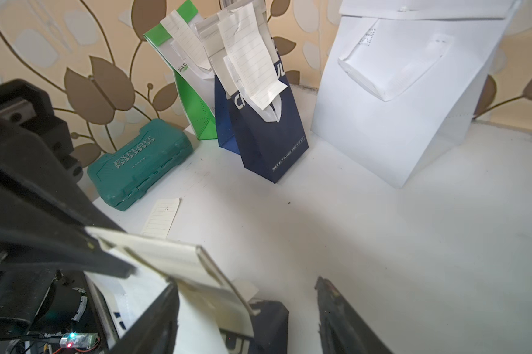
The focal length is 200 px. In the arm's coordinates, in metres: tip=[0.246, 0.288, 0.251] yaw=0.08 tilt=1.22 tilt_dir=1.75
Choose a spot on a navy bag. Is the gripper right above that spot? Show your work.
Navy bag: at (271, 144)
Spot straight below the gripper: (292, 350)
Error right in the image ≈ 0.010 m, after correcting for the viewing angle (in raw pixels, the point is left of the landing spot)
Error up in the image ≈ 0.288 m
Image right, in the arm's axes = (cos(yaw), sin(yaw)) = (cos(0.08), sin(0.08)) = (0.997, 0.080)
Image up, in the arm's axes = (-sin(yaw), cos(yaw)) = (-0.080, 0.997)
Move = error right * image right + error up * image up = 0.010 * (0.997, 0.080) + 0.288 * (-0.080, 0.997) = (-0.013, 0.288) m
New position = tip + move = (0.246, 0.288) + (-0.013, 0.288) = (0.233, 0.576) m
Length of the move = sqrt((-0.013)^2 + 0.288^2) = 0.288 m
Lined up (within 0.02 m)? 0.288 >= 0.02, so no
